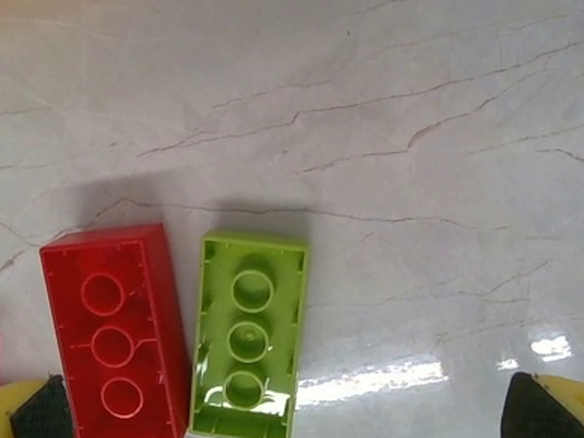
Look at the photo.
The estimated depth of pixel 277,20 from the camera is 17.1 cm.
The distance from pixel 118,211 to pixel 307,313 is 6.8 cm.
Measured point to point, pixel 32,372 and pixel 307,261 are 10.6 cm apart.
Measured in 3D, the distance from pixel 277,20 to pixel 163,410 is 12.0 cm.
